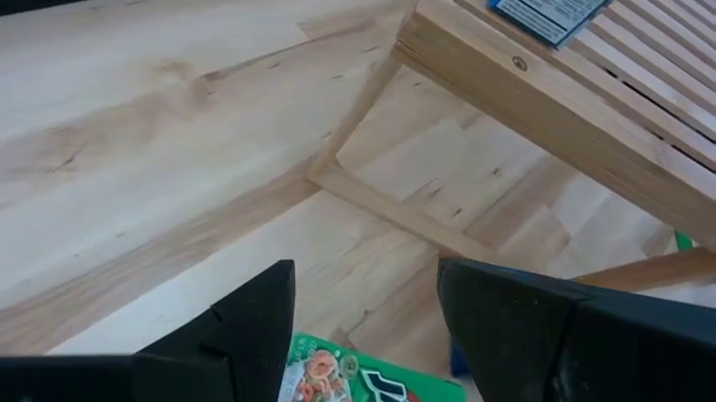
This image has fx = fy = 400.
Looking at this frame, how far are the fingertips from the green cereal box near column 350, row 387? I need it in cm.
Around 14.9 cm.
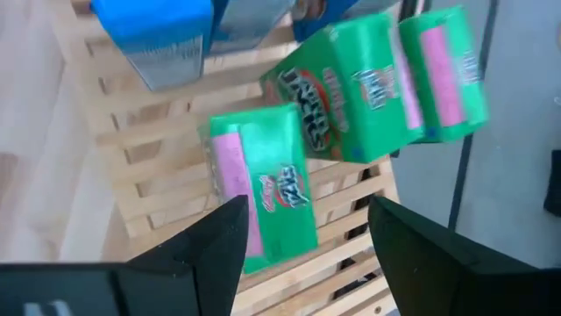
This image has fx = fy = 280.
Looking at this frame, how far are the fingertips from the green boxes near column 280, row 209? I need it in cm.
Around 3.0 cm.
